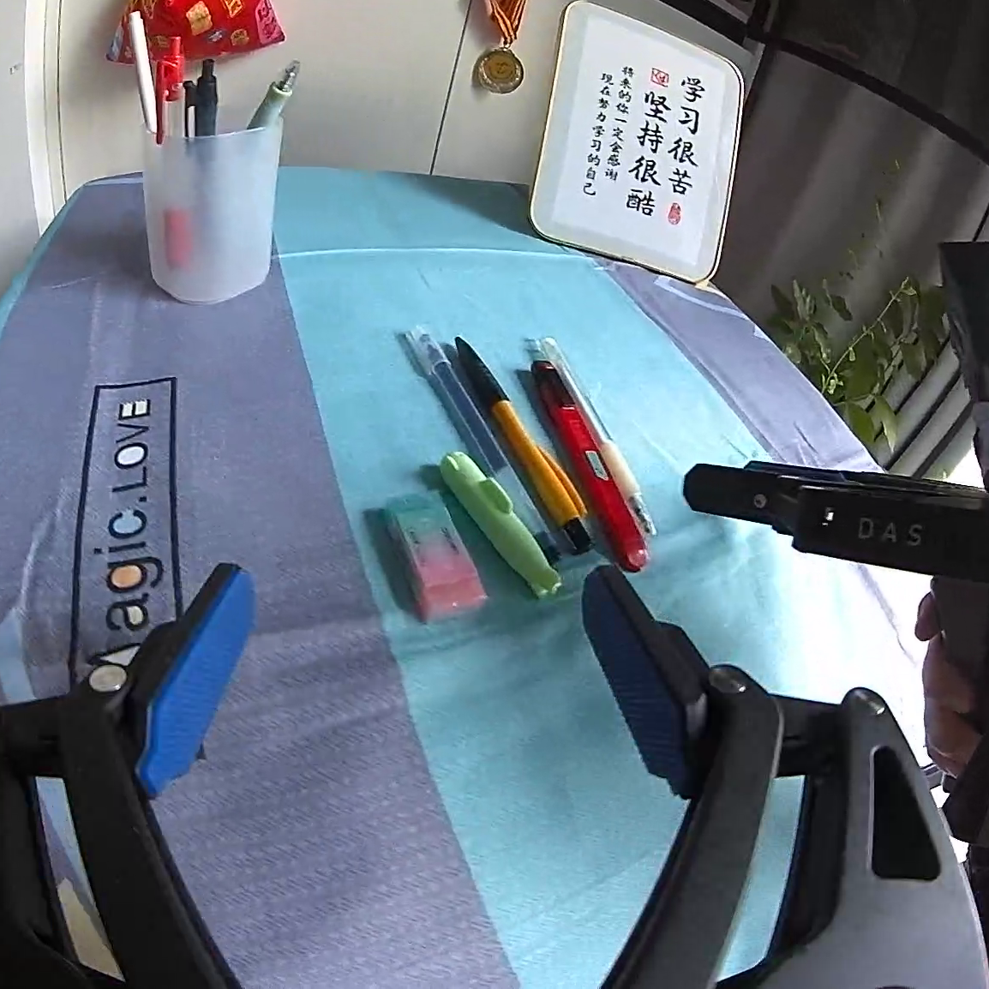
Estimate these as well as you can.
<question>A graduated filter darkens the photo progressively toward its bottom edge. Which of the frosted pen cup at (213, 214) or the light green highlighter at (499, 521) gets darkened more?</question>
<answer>The light green highlighter</answer>
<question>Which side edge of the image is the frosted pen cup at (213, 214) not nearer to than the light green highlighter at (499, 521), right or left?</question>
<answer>Right</answer>
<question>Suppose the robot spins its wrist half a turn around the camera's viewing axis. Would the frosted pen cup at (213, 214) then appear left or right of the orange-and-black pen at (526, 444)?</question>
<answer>Right</answer>
